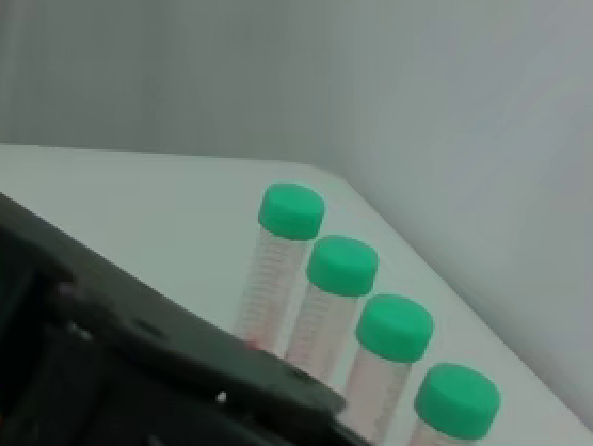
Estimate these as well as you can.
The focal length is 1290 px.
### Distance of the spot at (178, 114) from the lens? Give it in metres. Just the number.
0.943

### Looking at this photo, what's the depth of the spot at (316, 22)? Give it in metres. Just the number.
0.790

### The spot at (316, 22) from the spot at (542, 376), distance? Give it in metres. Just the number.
0.279

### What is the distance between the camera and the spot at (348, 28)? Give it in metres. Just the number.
0.761

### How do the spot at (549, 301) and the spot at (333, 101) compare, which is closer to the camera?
spot at (549, 301)

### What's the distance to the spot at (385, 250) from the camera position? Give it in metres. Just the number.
0.692

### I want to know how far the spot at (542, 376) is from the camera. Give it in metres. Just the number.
0.617

